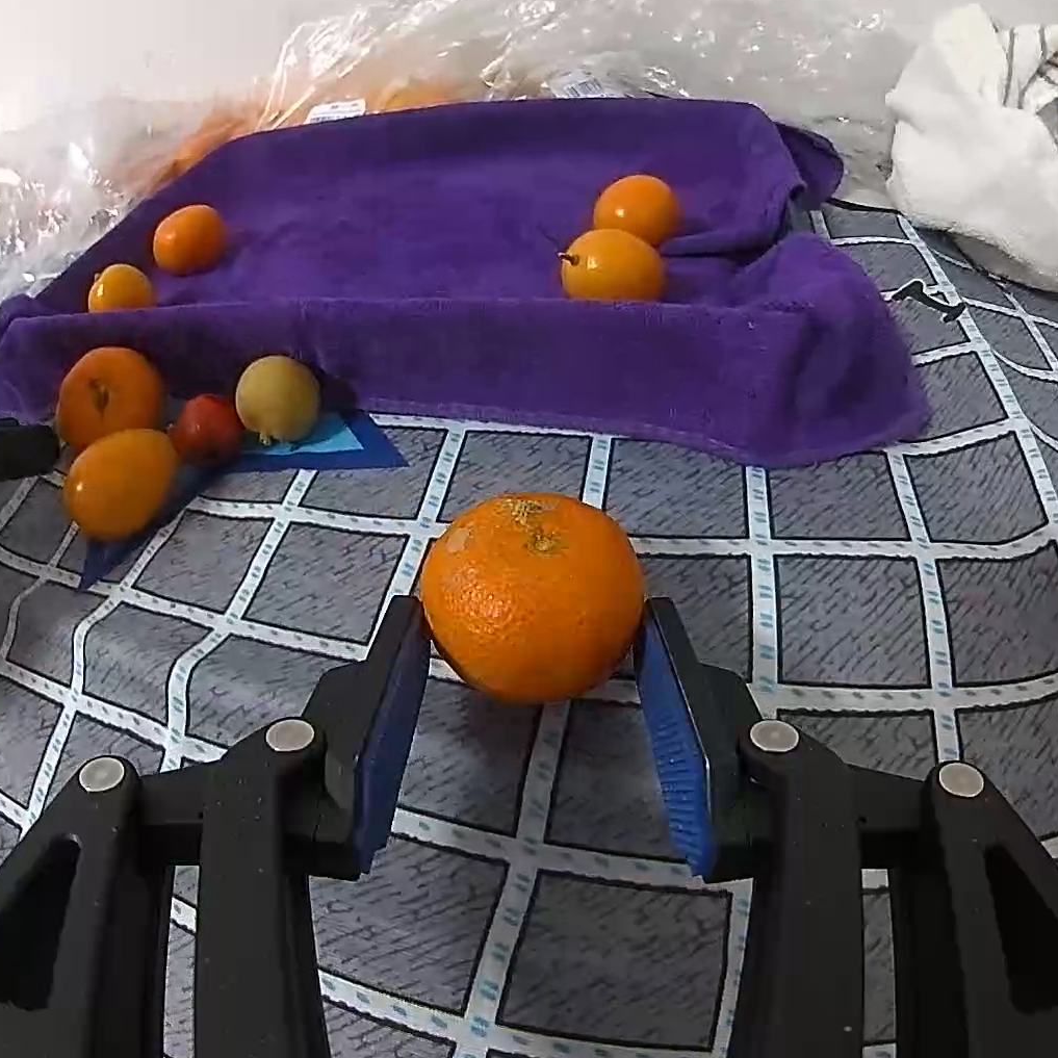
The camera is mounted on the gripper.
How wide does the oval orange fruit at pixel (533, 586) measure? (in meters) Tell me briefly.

0.038 m, roughly.

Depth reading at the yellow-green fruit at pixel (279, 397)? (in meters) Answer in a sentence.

I'd estimate 0.184 m.

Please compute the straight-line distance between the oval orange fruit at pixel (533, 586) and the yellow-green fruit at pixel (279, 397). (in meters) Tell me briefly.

Approximately 0.118 m.

